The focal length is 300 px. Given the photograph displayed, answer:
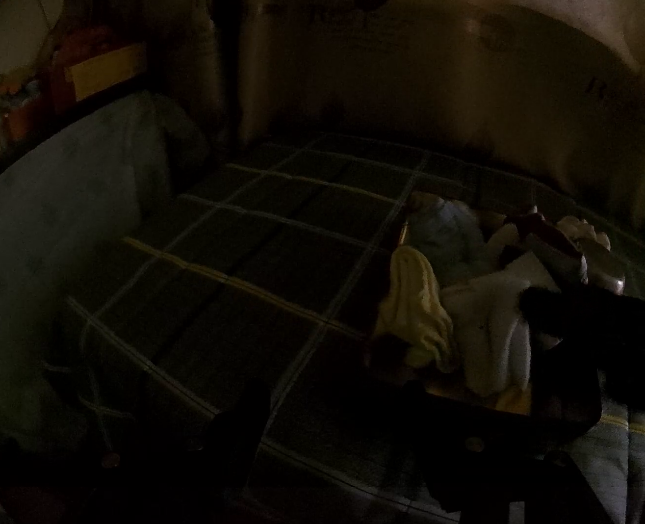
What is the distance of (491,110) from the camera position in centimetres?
43.8

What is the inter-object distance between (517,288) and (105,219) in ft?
2.712

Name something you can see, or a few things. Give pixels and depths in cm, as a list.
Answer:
- bed cover (250, 259): 30.8 cm
- yellow cloth (418, 304): 18.1 cm

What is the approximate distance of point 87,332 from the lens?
23.9 cm

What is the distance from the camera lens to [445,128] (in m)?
0.495

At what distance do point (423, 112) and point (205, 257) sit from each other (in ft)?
1.476

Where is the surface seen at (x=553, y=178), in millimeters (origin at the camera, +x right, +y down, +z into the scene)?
(447, -182, 456)

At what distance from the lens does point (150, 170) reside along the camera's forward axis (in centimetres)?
70.9

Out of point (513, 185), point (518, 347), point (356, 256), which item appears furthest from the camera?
point (513, 185)

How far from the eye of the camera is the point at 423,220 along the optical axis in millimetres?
266

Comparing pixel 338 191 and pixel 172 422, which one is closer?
pixel 172 422

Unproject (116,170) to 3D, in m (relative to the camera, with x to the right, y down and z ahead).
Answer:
(-0.522, -0.251, 0.618)

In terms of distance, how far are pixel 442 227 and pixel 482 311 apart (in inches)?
3.92

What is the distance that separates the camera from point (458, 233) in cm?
26.1

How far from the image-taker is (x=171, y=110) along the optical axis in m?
0.681

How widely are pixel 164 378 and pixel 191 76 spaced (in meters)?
0.665

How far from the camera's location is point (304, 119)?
59.3 cm

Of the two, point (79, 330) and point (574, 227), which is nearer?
point (79, 330)
